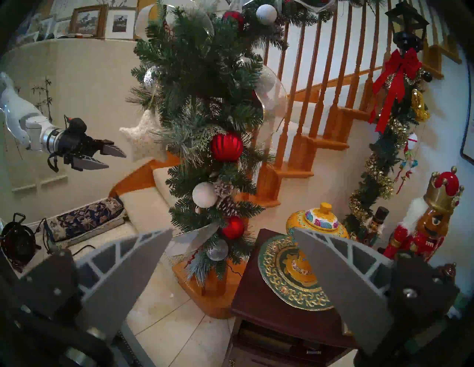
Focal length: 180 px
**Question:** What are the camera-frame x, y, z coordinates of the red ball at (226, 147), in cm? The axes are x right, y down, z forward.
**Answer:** (-1.6, -7.6, 39.3)

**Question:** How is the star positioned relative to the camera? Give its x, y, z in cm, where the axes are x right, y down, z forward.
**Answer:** (-19.2, -9.5, 37.9)

